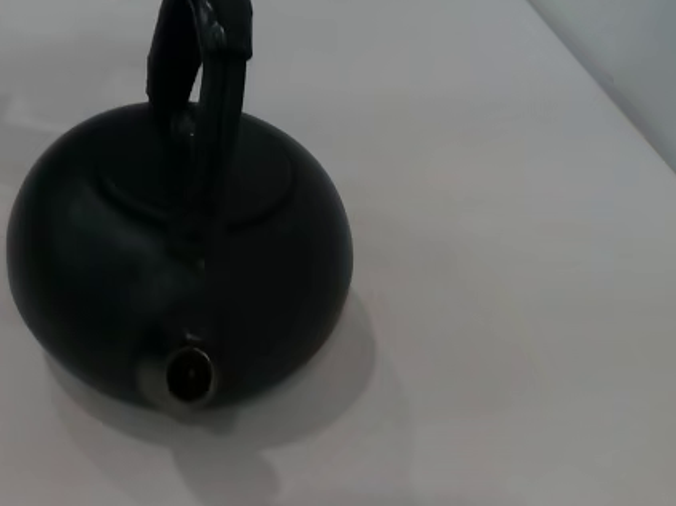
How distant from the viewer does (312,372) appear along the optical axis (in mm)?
384

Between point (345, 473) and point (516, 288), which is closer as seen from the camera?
point (345, 473)

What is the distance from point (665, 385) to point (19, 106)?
329mm

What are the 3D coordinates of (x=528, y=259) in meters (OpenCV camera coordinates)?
(0.090, 0.003, 0.459)

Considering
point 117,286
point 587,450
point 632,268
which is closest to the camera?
point 117,286

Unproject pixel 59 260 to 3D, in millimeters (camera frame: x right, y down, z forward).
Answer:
(-91, 3, 316)

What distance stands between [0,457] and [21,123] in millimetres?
193

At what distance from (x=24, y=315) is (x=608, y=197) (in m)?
0.308

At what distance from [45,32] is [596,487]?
368mm

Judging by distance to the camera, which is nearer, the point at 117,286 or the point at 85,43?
the point at 117,286

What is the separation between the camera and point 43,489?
32.7 cm

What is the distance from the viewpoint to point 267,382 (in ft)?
1.109

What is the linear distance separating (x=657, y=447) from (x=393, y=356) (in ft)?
0.359

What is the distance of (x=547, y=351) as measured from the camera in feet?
1.366

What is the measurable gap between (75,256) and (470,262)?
0.201m

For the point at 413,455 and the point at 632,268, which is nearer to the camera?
the point at 413,455

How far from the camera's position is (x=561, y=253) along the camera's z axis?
0.467 metres

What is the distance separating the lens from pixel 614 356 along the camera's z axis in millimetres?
422

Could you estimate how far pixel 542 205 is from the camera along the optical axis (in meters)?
0.492

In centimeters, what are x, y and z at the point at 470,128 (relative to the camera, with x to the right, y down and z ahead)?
(7.3, -6.8, 53.2)

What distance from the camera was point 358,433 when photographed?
36.6 cm

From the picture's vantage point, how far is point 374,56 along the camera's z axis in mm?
571

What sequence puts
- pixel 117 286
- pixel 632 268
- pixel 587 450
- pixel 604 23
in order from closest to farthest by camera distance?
pixel 117 286, pixel 587 450, pixel 632 268, pixel 604 23
